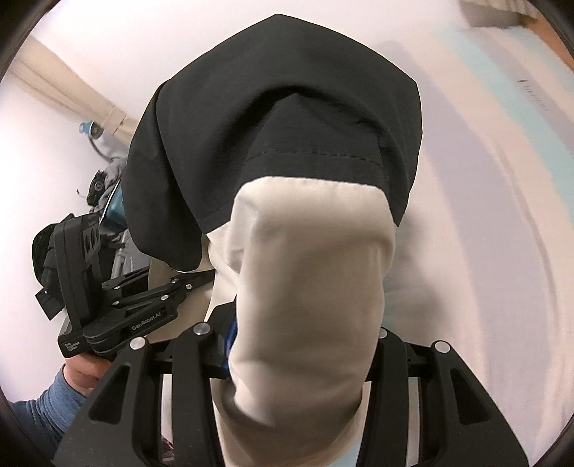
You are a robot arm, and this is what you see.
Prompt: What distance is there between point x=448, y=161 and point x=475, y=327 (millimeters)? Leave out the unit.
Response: 302

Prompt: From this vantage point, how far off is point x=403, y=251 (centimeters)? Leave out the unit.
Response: 33

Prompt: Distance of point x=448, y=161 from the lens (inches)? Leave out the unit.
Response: 13

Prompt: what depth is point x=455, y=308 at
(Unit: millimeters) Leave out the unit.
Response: 251

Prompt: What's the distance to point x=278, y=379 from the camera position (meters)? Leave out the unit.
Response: 0.07

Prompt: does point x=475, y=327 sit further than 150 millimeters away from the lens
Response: yes

